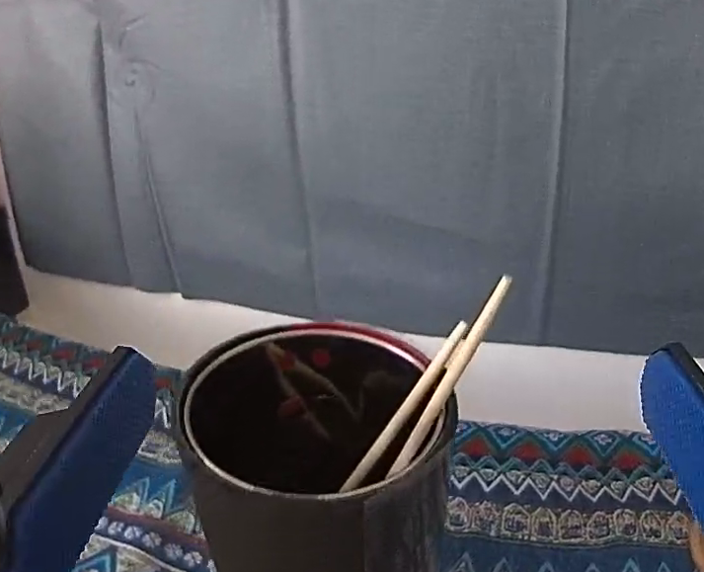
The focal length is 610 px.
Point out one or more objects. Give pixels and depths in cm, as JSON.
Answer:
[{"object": "black cylindrical cup", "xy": [321, 523], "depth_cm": 18.6}]

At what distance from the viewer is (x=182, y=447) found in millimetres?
201

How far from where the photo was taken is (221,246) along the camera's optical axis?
0.544m

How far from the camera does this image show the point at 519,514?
0.357 m

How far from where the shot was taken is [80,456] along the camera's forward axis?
0.283ft

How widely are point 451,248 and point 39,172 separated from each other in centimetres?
43.8

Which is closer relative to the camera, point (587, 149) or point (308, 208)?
point (587, 149)

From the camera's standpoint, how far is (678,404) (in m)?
0.094

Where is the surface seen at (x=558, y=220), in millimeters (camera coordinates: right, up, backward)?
(154, 46, -436)

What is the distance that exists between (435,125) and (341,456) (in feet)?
0.835

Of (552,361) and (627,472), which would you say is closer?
(627,472)

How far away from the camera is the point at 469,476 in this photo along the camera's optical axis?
0.387 meters

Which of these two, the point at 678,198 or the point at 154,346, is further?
the point at 154,346

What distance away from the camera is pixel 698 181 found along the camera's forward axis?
38.7 cm

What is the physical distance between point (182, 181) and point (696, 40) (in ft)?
1.425

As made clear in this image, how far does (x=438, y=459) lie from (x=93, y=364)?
0.387 metres

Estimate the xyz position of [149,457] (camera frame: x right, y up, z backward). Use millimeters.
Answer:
(-144, -126, -407)

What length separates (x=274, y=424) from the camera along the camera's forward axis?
0.271m
